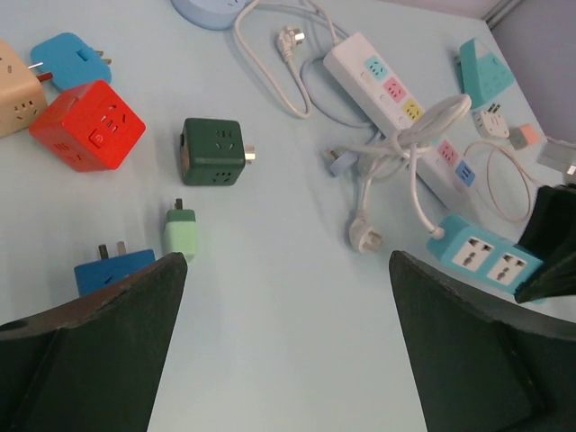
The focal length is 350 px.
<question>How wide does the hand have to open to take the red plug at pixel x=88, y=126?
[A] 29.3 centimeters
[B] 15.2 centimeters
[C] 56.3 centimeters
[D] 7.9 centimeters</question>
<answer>D</answer>
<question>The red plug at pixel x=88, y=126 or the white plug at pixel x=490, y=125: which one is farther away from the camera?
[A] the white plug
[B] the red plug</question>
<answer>A</answer>
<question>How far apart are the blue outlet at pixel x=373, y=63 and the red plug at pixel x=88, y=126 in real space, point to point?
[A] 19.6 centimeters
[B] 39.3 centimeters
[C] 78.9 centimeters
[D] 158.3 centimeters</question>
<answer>B</answer>
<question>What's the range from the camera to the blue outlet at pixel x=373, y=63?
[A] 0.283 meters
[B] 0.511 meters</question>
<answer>B</answer>
